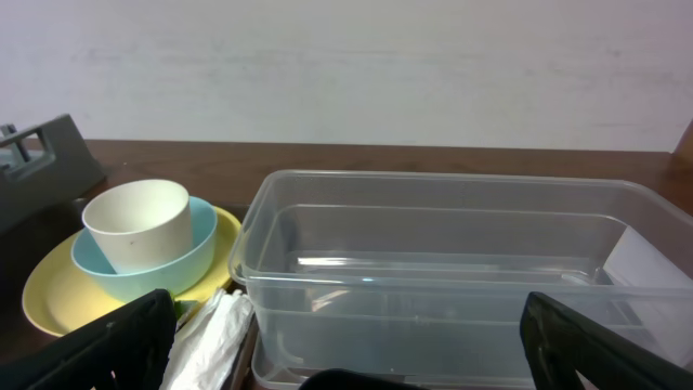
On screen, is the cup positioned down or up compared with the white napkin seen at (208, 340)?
up
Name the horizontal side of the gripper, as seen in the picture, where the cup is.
left
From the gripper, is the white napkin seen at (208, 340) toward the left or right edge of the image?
left
